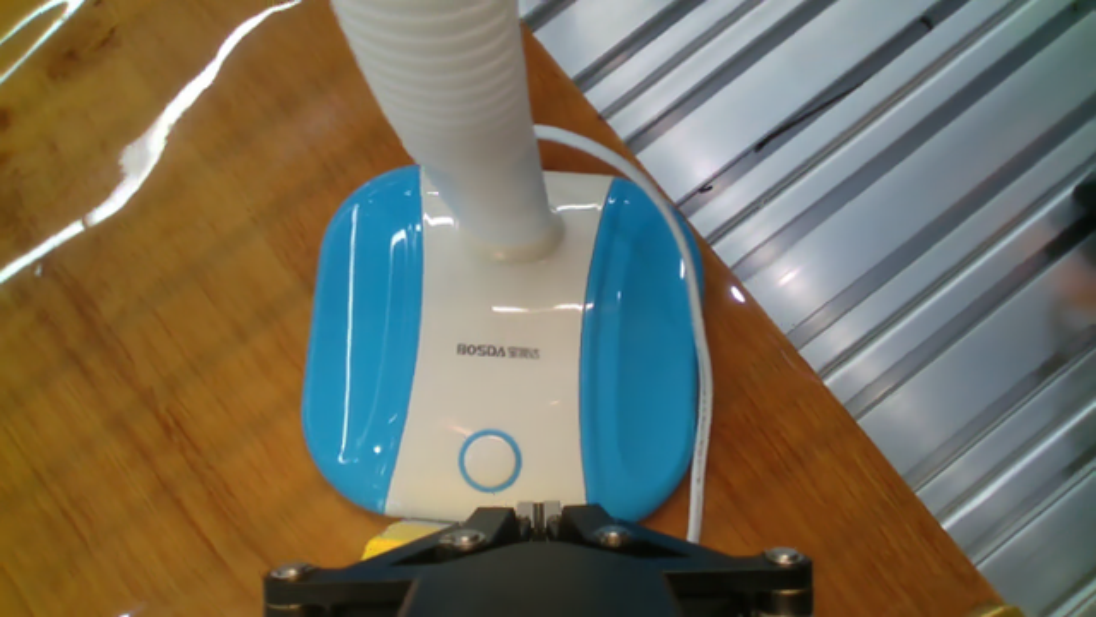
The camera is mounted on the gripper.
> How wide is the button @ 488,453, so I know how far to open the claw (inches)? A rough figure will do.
1
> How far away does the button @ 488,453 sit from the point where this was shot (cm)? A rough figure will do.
32
